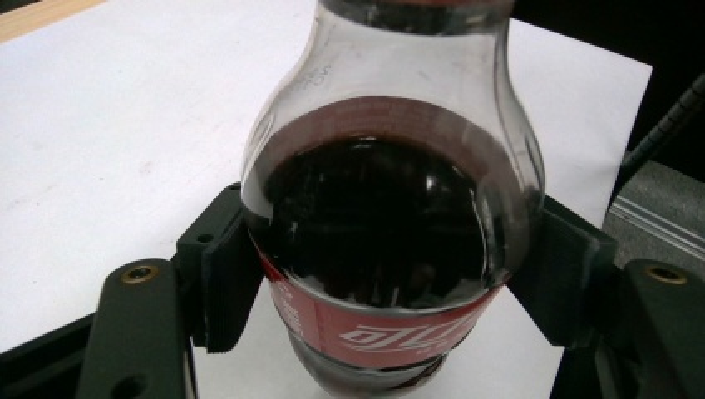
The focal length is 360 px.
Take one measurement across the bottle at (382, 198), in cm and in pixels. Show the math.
True span ~ 6.6 cm
Edges: (243, 198), (541, 198)
Apparent span = 541 - 243 = 298 px
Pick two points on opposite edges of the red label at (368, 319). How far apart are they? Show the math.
True span ~ 4.7 cm
Edges: (276, 306), (465, 333)
Apparent span = sqrt((465 - 276)**2 + (333 - 306)**2) = 191 px
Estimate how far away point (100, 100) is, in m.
0.285
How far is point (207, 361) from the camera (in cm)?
18.0
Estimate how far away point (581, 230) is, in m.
0.077
